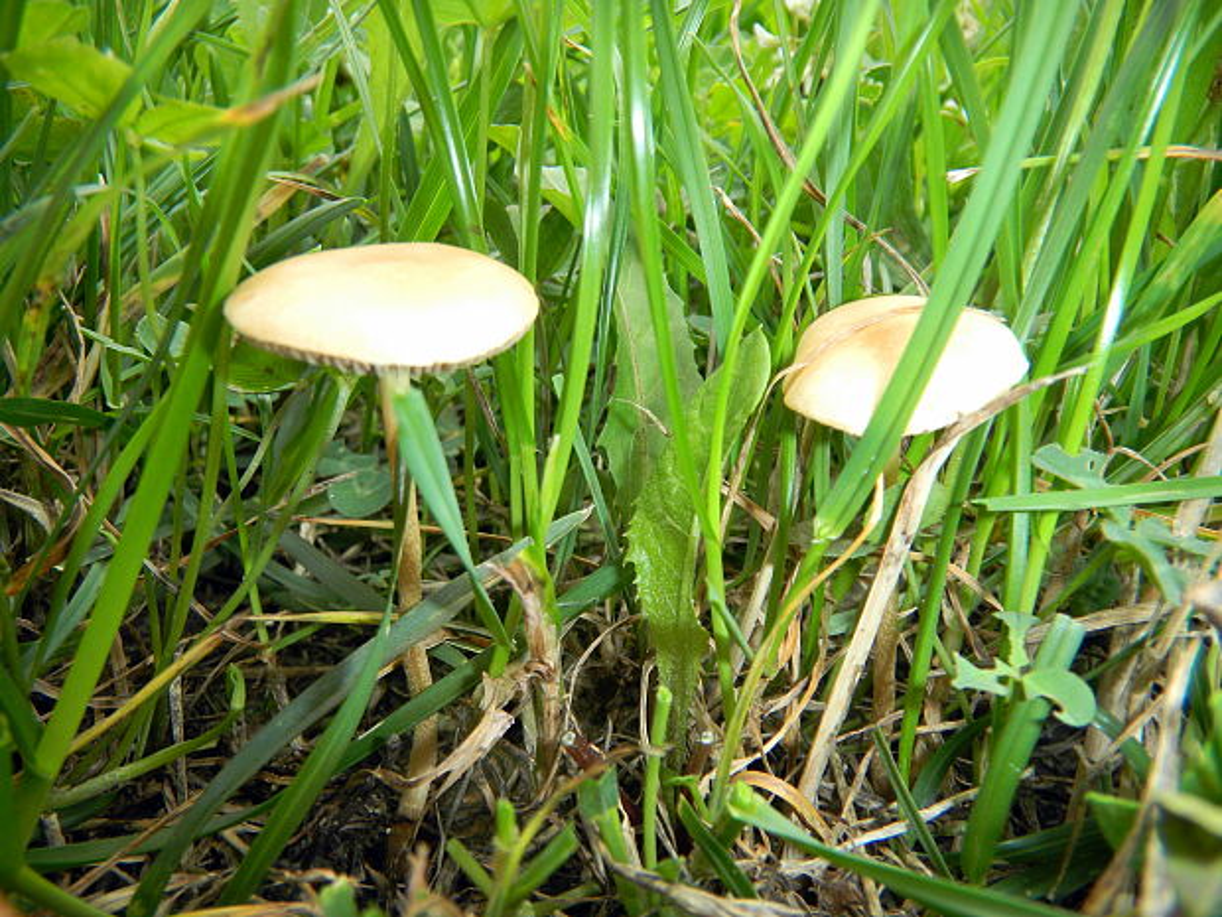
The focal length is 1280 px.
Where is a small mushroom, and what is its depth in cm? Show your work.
Pixel: (391, 346)
Endpoints: (379, 247), (422, 811)
Apparent size = √((422 − 379)² + (811 − 247)²) = 566 px
True size ≈ 5.3 cm
Depth = focal length × true size ÷ apparent size = 1280 × 5.3 ÷ 566 = 12.0 cm
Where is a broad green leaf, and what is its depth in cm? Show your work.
Pixel: (677, 527)
Endpoints: (677, 732), (747, 338)
Apparent size = √((747 − 677)² + (732 − 338)²) = 400 px
True size ≈ 4.6 cm
Depth = focal length × true size ÷ apparent size = 1280 × 4.6 ÷ 400 = 14.7 cm
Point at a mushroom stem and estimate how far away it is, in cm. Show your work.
Pixel: (410, 596)
Endpoints: (391, 371), (422, 813)
Apparent size = √((422 − 391)² + (813 − 371)²) = 443 px
True size ≈ 5.2 cm
Depth = focal length × true size ÷ apparent size = 1280 × 5.2 ÷ 443 = 15.0 cm
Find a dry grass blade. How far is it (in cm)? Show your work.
Pixel: (889, 580)
Endpoints: (799, 785), (1027, 383)
Apparent size = √((1027 − 799)² + (785 − 383)²) = 462 px
True size ≈ 5.1 cm
Depth = focal length × true size ÷ apparent size = 1280 × 5.1 ÷ 462 = 14.1 cm
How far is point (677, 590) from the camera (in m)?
0.15
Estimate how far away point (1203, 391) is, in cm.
15.3
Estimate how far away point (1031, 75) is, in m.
0.11
